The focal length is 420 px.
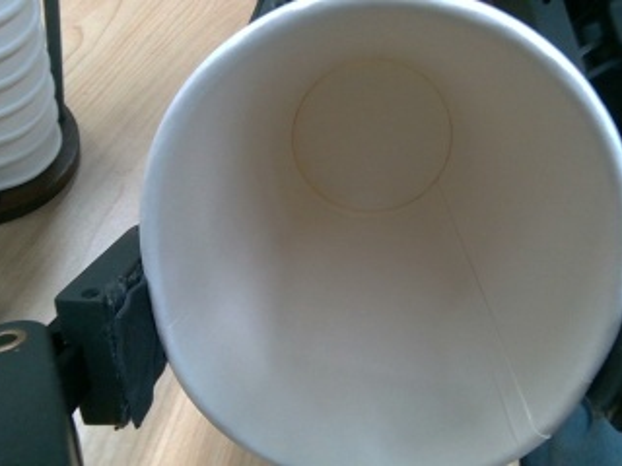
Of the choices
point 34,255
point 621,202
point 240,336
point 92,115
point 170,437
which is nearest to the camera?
point 621,202

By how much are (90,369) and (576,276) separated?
0.079 m

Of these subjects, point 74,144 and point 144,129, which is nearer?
point 74,144

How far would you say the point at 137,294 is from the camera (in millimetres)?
67

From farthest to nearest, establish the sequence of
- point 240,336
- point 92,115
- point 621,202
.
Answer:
point 92,115 > point 240,336 > point 621,202

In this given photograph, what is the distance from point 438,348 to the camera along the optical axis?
8.8cm

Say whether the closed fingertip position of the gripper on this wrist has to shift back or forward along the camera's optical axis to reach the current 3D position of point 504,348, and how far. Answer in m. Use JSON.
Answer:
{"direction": "back", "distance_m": 0.032}

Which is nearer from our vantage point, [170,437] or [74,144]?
[170,437]

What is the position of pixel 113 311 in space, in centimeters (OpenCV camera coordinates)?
(-2.9, 1.2, 6.2)

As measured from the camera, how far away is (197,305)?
77 mm

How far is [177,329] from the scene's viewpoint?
71 millimetres

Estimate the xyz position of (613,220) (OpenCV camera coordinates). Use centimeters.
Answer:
(4.5, -0.2, 6.2)

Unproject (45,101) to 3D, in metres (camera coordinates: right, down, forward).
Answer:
(-0.127, -0.063, 0.199)

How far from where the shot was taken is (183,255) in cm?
7.4

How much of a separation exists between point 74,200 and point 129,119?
73 mm

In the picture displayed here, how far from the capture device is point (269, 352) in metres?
0.086

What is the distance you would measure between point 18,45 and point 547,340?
205 millimetres

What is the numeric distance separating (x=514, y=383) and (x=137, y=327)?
66mm

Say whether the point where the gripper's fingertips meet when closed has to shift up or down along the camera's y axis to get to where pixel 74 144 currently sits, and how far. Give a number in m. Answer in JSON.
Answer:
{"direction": "up", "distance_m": 0.052}

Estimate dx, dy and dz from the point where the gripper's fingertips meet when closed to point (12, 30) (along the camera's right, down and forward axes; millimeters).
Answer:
(-124, -81, 49)

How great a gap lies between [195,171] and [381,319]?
0.178 feet

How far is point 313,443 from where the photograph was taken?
77mm

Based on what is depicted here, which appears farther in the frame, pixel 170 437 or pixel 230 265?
pixel 170 437

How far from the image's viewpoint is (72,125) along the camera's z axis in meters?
0.240

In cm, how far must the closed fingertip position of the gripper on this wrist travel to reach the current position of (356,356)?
3.2

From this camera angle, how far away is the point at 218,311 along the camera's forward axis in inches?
3.21
